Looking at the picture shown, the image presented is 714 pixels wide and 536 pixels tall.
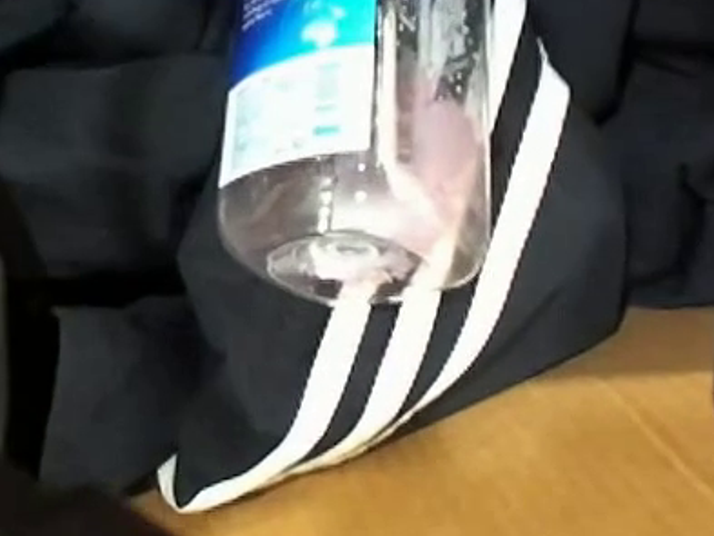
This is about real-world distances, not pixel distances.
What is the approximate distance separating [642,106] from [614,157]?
0.74 inches

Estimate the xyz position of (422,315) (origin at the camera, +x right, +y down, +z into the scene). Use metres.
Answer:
(0.018, 0.014, 0.406)

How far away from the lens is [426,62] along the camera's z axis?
14.40 inches

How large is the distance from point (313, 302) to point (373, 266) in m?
0.02

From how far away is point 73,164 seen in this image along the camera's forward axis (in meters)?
0.38

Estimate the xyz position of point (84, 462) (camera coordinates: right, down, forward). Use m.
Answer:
(-0.082, 0.059, 0.397)

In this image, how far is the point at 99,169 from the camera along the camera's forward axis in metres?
0.38

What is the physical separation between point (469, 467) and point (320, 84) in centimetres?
12.7

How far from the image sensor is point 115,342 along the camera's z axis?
15.79 inches

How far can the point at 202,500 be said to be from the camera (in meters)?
0.39

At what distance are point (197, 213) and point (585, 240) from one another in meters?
0.12

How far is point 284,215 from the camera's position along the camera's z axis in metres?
0.36

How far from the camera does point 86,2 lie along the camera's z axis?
37.0 cm

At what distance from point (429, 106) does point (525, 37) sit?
0.07 meters

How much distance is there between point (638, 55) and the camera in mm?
433

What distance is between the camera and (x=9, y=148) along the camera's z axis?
0.38 m

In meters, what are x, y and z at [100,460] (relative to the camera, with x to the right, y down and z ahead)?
(-0.077, 0.058, 0.398)
